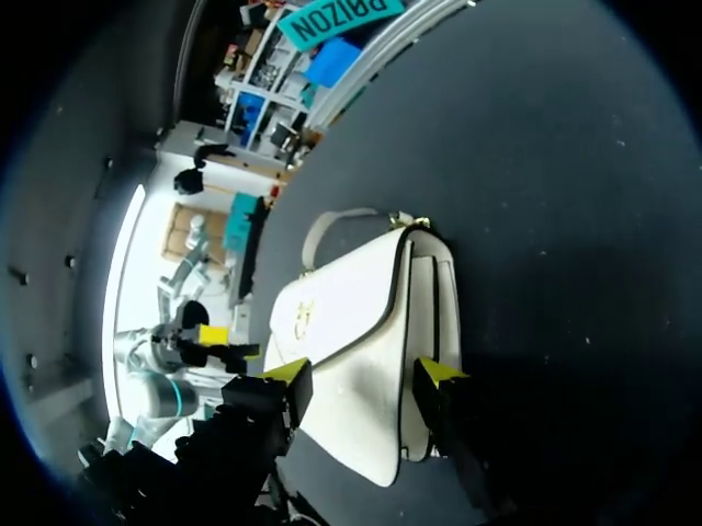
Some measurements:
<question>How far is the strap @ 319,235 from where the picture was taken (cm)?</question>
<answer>30.2 cm</answer>
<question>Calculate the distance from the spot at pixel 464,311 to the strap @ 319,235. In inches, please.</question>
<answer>8.9 in</answer>
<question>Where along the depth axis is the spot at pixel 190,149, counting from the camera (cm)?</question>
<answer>246.3 cm</answer>
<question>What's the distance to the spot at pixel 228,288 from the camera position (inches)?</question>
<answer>66.2 in</answer>
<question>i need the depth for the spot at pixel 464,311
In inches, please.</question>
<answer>4.8 in</answer>
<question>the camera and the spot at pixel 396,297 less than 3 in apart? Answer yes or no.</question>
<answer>no</answer>
